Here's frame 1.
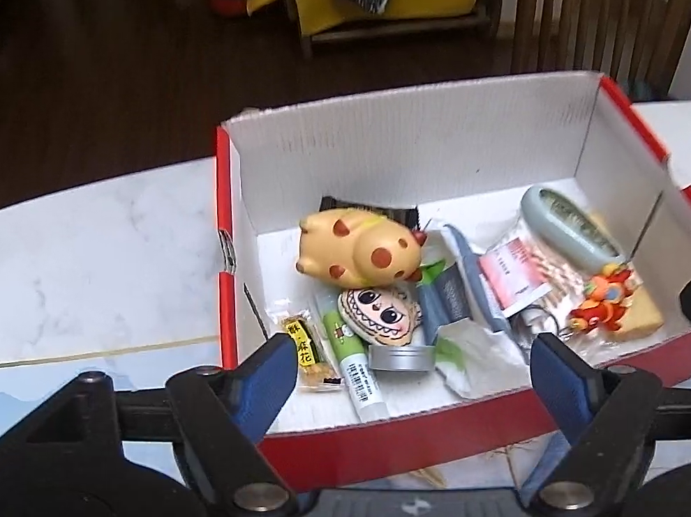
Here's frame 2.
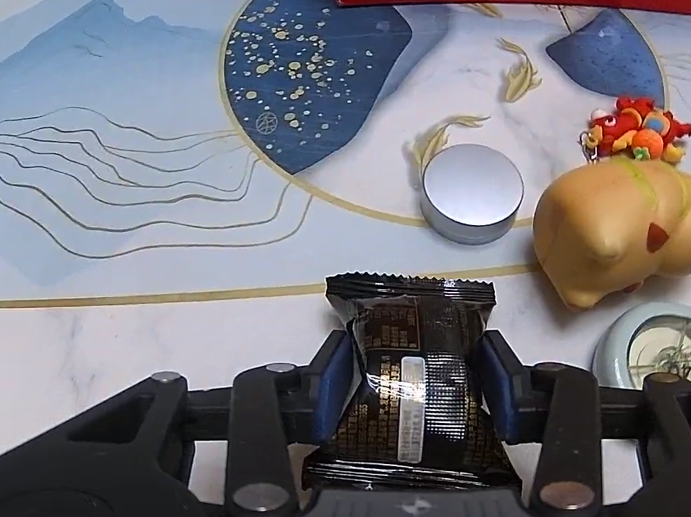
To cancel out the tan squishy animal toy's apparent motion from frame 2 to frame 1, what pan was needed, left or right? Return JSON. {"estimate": "left"}
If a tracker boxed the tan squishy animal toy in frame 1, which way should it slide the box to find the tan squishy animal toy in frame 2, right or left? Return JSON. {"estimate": "right"}
